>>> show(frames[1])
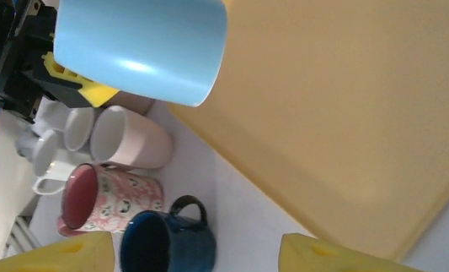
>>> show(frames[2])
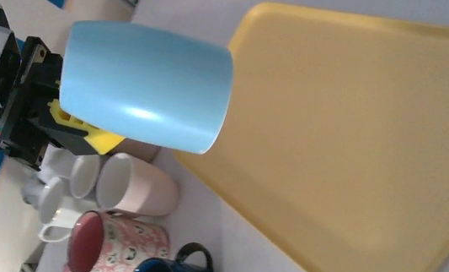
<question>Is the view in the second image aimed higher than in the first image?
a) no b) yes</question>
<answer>b</answer>
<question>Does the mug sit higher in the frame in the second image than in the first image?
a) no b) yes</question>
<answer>a</answer>
